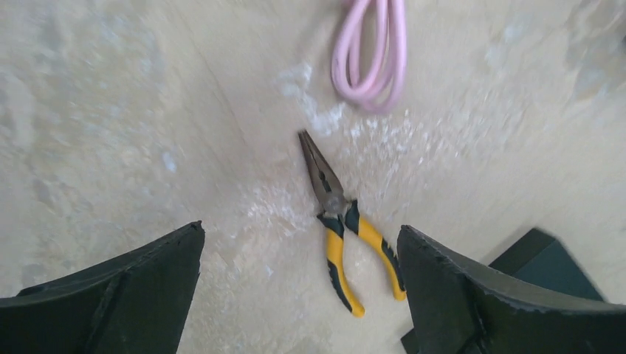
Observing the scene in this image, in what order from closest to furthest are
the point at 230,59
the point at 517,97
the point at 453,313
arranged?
1. the point at 453,313
2. the point at 230,59
3. the point at 517,97

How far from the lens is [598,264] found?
0.29 metres

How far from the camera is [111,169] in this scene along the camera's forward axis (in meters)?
0.24

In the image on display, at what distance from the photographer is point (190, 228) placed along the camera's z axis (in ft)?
0.43

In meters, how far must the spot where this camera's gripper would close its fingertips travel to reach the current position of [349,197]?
0.12

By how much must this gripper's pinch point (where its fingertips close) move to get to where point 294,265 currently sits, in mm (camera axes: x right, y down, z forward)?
(-11, 48, 119)

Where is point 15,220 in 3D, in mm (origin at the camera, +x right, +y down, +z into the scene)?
(-232, 32, 241)

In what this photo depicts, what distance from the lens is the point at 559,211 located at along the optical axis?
276 mm

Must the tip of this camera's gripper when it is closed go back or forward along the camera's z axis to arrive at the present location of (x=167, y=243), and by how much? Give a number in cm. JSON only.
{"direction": "back", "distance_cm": 3.5}

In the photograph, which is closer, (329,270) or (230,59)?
(230,59)

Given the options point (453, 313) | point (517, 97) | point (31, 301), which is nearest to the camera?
point (31, 301)

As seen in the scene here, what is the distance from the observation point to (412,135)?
0.825 feet

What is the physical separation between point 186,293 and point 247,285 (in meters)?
0.15

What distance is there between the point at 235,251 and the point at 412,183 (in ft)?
0.51

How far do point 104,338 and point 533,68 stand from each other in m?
0.31

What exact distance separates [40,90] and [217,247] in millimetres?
170

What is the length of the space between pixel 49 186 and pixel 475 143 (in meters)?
0.33

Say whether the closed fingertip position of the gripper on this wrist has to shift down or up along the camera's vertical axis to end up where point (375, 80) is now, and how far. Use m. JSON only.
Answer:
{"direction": "up", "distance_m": 0.091}

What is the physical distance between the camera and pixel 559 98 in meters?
0.26

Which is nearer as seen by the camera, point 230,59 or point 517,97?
point 230,59

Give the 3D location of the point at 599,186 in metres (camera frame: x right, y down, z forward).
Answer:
(0.245, 0.006, 0.274)

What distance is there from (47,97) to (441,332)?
28.5 cm

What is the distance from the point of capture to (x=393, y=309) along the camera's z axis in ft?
0.93

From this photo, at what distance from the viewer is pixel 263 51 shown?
0.754 feet

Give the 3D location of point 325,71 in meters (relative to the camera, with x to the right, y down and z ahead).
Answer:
(0.006, -0.080, 0.236)

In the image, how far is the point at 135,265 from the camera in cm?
9.2

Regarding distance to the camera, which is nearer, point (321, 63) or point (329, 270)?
point (321, 63)
